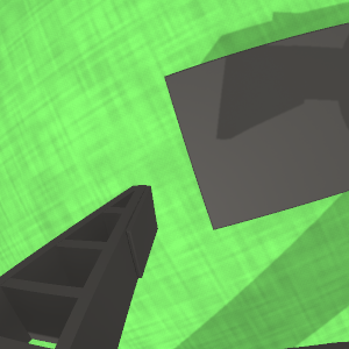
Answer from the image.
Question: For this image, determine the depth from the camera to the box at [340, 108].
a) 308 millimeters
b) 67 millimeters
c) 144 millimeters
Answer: c

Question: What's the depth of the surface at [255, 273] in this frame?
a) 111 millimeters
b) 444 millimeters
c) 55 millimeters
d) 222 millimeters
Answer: d

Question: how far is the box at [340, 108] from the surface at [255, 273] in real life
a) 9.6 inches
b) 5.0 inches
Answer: b

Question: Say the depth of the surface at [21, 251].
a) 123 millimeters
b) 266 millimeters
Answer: b

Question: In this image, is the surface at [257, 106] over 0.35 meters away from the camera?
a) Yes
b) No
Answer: b

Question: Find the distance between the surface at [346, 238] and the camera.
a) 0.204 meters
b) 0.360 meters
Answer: a

